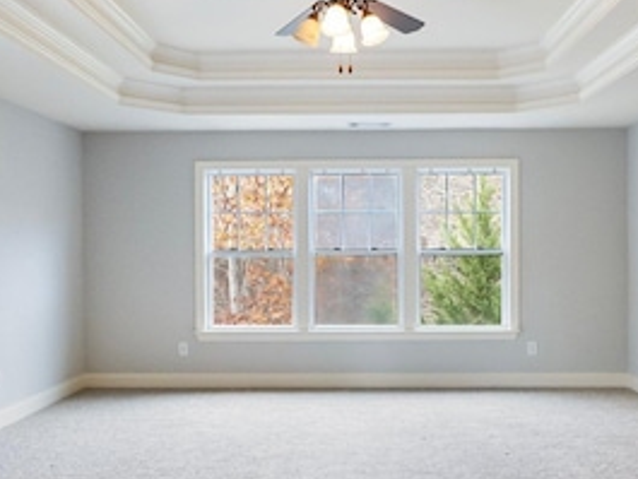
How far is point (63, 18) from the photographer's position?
420cm

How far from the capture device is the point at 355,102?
5.86m

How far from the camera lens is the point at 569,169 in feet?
21.6

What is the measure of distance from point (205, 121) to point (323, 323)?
2096 mm

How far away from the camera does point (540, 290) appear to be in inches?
260

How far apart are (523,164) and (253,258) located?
2589 mm

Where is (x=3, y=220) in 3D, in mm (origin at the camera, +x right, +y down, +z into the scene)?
(-2232, -133, 5375)

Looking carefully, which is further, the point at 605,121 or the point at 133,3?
the point at 605,121

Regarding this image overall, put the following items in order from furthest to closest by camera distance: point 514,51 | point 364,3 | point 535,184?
1. point 535,184
2. point 514,51
3. point 364,3

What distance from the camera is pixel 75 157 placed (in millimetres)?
6684

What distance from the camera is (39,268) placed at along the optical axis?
5.95 metres

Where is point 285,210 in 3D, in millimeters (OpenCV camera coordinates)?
(-301, -262, 6874)

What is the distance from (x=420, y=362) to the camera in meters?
6.66

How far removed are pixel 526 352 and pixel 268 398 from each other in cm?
234

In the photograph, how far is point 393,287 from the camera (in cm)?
680

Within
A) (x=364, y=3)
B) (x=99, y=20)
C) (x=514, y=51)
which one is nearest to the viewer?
(x=364, y=3)

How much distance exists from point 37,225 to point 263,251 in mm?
1956

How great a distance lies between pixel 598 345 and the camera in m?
6.55

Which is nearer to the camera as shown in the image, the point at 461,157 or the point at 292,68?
the point at 292,68

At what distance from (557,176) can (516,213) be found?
19.3 inches

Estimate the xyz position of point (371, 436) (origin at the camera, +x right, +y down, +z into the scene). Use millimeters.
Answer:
(358, 1313, 4900)

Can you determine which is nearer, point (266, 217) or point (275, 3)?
point (275, 3)

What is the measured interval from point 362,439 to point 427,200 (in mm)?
2682
